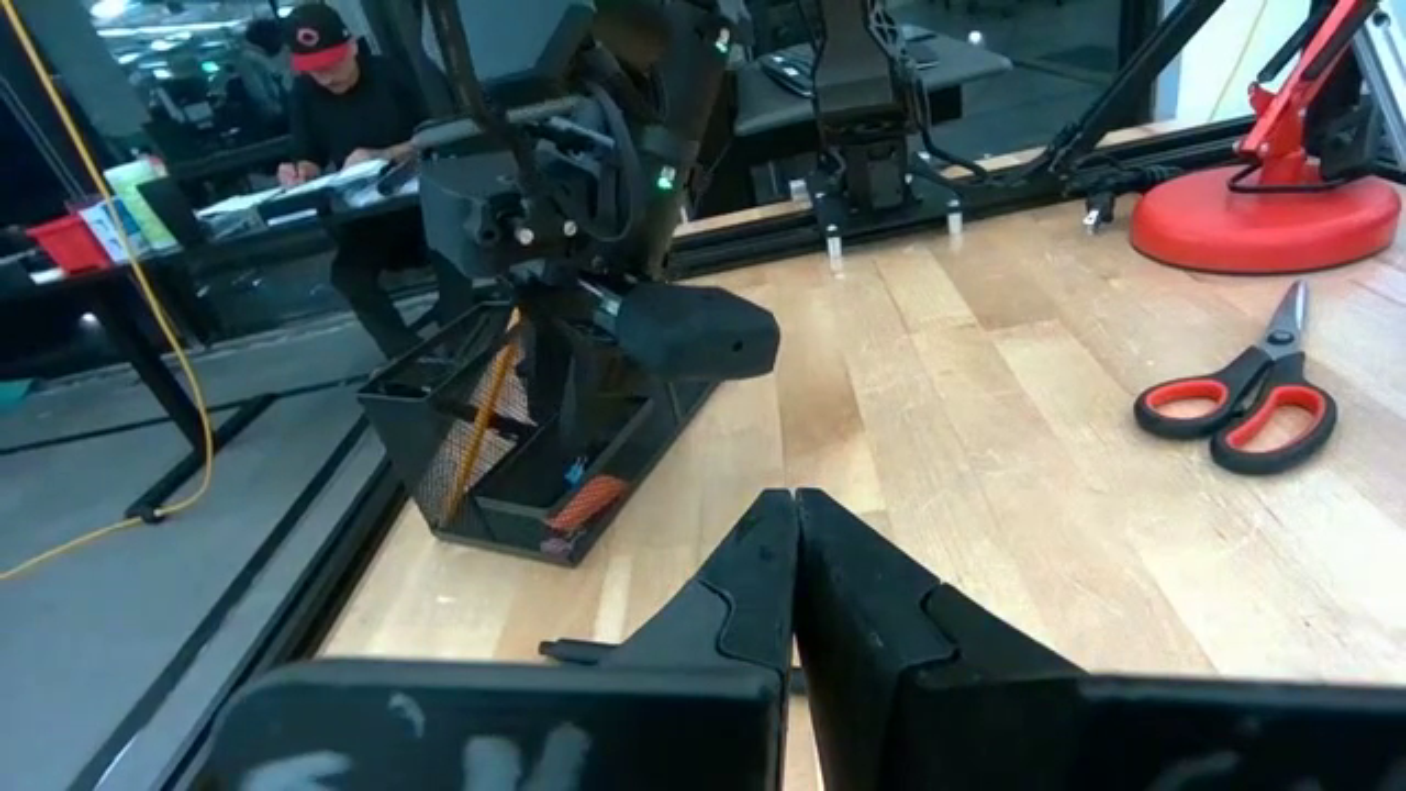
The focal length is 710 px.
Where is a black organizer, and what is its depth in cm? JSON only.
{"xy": [422, 394], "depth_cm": 38.4}
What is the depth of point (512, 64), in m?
0.226
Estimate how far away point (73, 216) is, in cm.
180.9
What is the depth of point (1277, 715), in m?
0.034
